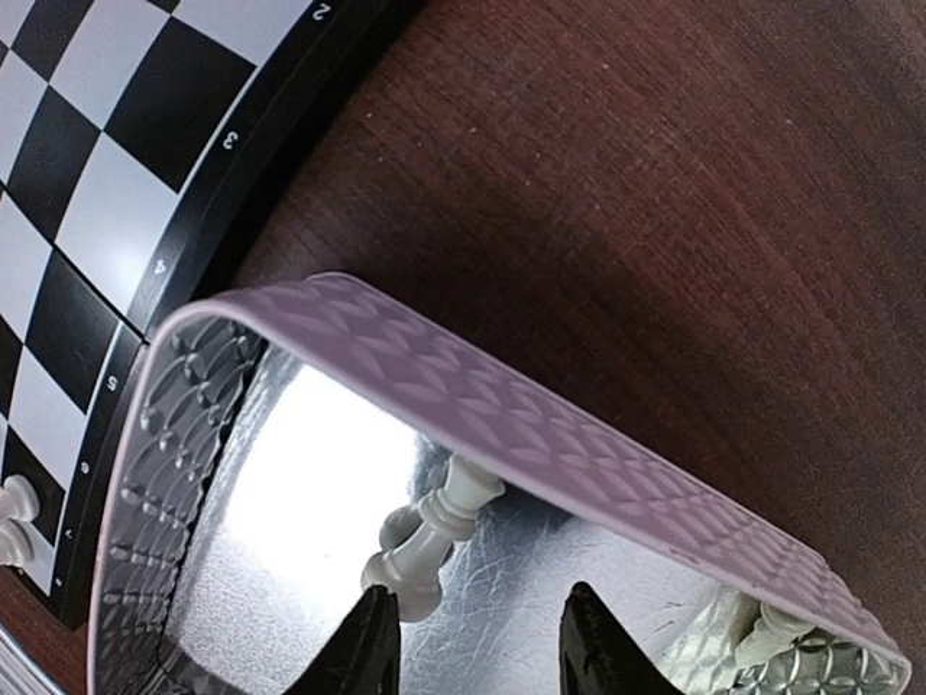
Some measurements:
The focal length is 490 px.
Seen from the camera, the white pawn near [407, 568] lies at a depth of 4.0 inches.
Centering the tool tip on the white pawn near [407, 568] calls for a sideways translation of 0.6 inches to the left.
